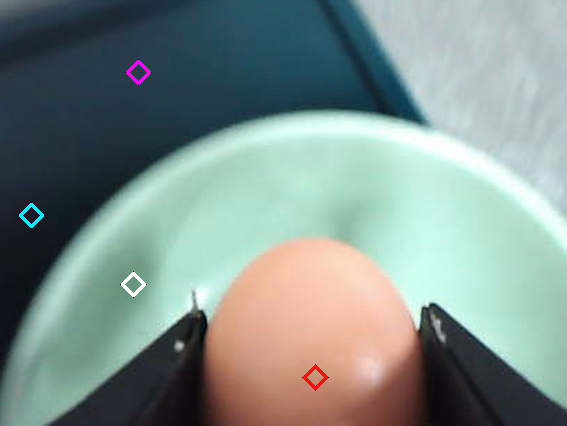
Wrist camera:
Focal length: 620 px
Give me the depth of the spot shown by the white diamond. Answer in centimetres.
It's 15.1 cm away.

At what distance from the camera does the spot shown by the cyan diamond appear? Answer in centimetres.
That's 18.6 cm.

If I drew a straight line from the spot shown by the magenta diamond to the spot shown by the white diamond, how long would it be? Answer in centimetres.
Around 8.1 cm, point to point.

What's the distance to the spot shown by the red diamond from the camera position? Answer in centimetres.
That's 10.5 cm.

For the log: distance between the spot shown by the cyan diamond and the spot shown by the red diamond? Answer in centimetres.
Estimated: 11.6 cm.

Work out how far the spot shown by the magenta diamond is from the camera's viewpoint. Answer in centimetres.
It's 20.2 cm away.

